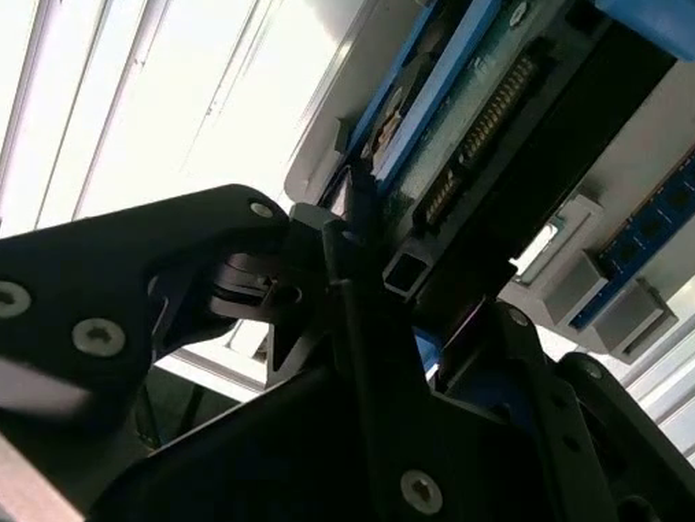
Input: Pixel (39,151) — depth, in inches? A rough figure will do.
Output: around 11 in
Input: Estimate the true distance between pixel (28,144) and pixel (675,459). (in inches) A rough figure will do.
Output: around 11 in
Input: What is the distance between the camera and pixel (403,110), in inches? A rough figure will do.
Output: around 7 in
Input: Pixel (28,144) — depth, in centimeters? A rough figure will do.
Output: around 27 cm
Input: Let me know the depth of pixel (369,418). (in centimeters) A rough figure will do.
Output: around 7 cm
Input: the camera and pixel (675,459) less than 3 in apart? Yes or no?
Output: no
